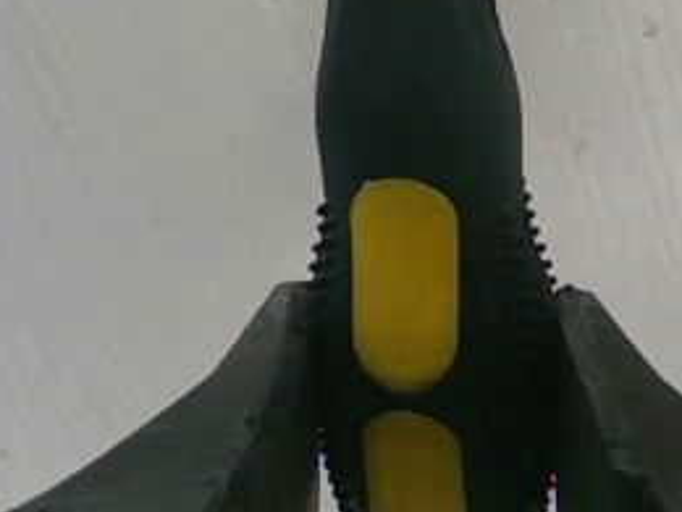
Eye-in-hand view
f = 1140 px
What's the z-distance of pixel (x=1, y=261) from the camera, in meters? roughly 0.284 m
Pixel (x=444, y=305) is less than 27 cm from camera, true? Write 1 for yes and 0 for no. 1
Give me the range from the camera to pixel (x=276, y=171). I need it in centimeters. roughly 26.8 cm
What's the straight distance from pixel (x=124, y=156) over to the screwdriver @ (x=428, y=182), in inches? roughly 6.4 in
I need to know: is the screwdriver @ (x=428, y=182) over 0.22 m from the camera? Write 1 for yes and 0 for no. 0
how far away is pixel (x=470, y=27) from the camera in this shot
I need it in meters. roughly 0.117 m
